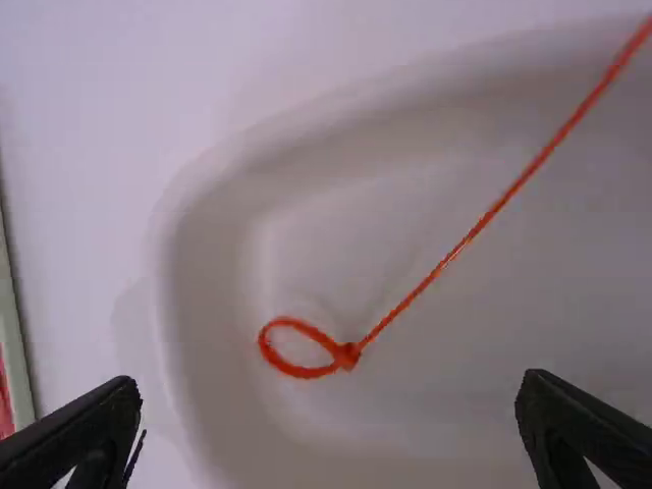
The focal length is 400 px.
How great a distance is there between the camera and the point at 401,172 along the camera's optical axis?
0.152 metres

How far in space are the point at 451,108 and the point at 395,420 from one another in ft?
0.388

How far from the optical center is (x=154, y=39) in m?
0.201

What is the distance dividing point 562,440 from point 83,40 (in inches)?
10.97

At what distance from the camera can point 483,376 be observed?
145 millimetres

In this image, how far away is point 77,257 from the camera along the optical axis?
0.233m

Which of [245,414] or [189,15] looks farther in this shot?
[189,15]

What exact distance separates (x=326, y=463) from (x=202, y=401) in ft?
0.178

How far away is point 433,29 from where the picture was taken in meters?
0.148

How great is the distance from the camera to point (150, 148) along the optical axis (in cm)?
20.5

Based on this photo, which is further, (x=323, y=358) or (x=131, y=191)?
(x=131, y=191)

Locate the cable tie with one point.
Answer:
(349, 356)

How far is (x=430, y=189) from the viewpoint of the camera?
0.149 meters

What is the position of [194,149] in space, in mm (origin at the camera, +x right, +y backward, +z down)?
(-65, -195, -49)

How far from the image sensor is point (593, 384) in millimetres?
130

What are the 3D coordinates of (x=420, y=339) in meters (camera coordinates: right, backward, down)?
(0.036, -0.154, 0.035)

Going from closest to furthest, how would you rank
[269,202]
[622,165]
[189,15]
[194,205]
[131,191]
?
[622,165] → [194,205] → [269,202] → [189,15] → [131,191]

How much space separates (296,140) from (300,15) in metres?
0.069
